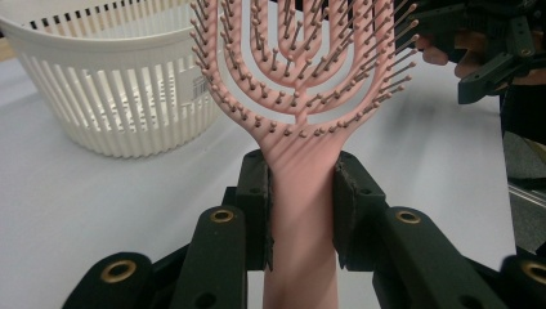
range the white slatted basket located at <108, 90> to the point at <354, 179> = 16.5 cm
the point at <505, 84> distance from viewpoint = 20.5 cm
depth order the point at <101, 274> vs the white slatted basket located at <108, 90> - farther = the white slatted basket located at <108, 90>
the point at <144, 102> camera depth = 18.6 cm
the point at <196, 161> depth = 23.3 cm
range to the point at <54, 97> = 18.4 cm
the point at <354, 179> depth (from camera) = 8.1 cm
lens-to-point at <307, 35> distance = 8.0 cm
